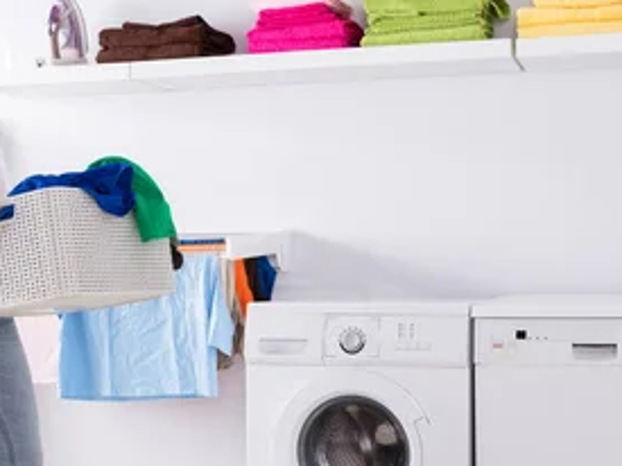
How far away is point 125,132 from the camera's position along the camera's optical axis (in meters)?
3.79

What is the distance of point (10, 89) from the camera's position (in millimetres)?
3833

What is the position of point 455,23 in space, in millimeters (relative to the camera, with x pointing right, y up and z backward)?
(381, 549, -3209)

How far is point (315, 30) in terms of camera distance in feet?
11.0

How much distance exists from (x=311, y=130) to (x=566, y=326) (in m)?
1.14

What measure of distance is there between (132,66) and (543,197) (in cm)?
122

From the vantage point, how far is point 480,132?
11.2 feet

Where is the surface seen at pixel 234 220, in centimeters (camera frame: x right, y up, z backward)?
(-23, 4, -366)

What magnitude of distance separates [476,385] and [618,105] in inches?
37.2

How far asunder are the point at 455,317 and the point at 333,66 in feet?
2.86

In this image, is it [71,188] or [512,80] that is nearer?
[71,188]

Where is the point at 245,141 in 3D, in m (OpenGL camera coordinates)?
(-0.19, 0.27, -3.66)

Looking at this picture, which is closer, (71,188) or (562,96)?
(71,188)

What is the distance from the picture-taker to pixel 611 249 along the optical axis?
10.8 feet

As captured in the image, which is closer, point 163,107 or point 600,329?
point 600,329

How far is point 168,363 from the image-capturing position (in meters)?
3.28

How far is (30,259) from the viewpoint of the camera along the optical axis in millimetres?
2387

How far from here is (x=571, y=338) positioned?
2748 mm

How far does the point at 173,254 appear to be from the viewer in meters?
2.75

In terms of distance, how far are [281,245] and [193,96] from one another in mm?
567

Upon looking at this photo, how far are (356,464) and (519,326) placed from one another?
1.85 feet
